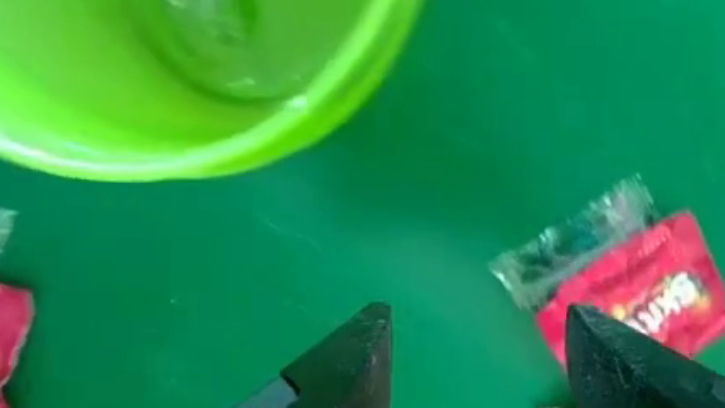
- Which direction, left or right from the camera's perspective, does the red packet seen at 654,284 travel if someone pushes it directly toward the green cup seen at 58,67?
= left
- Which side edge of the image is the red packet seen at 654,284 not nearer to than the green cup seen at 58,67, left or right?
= left
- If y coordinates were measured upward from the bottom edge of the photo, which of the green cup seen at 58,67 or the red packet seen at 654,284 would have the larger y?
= the green cup
